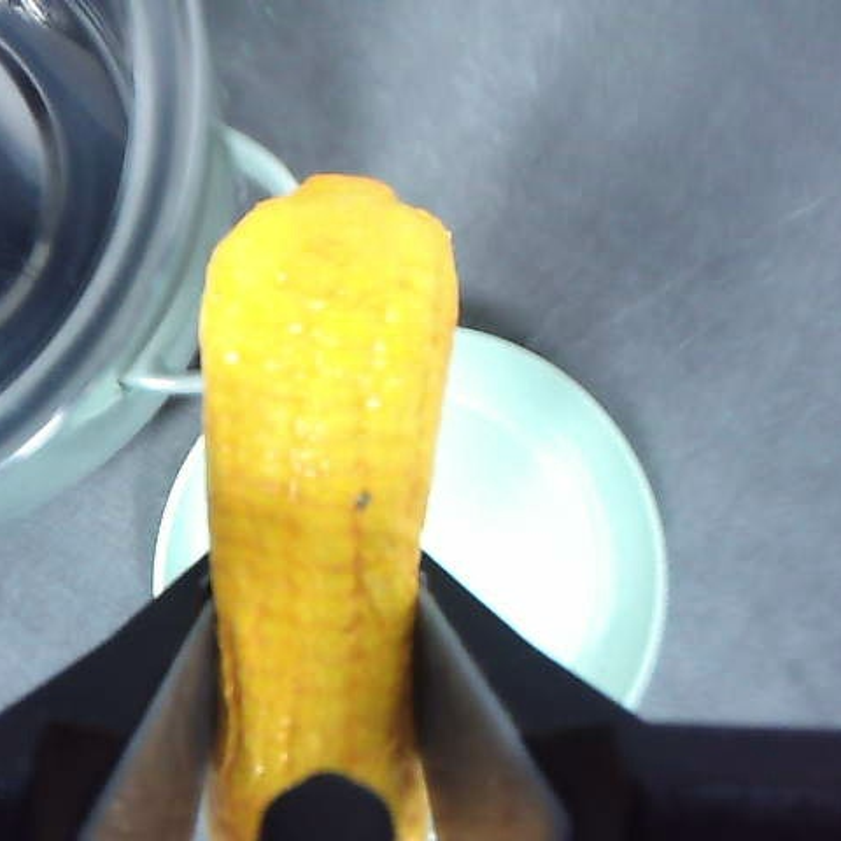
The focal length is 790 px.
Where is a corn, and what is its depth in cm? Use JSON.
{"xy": [330, 296], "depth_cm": 9.7}
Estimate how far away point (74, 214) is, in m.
0.29
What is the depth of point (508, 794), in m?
0.08
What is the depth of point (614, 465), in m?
0.32
